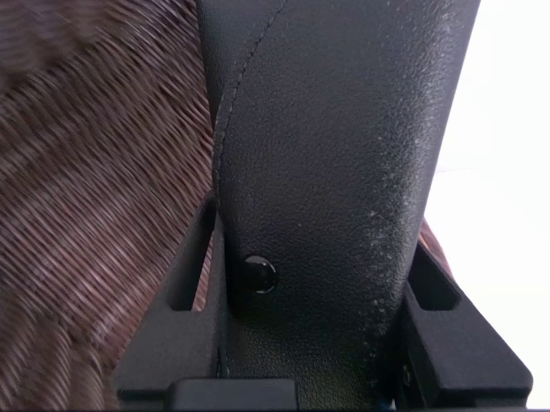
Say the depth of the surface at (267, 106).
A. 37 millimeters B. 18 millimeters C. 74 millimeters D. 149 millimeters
C
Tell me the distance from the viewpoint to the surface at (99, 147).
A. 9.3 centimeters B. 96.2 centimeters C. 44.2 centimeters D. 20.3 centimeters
D
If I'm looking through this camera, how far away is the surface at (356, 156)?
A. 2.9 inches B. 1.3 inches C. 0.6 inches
A
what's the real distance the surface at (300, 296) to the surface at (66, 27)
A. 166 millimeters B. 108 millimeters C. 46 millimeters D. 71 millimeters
A
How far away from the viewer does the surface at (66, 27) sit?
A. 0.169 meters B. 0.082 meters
A
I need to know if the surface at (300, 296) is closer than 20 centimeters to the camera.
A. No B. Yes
B
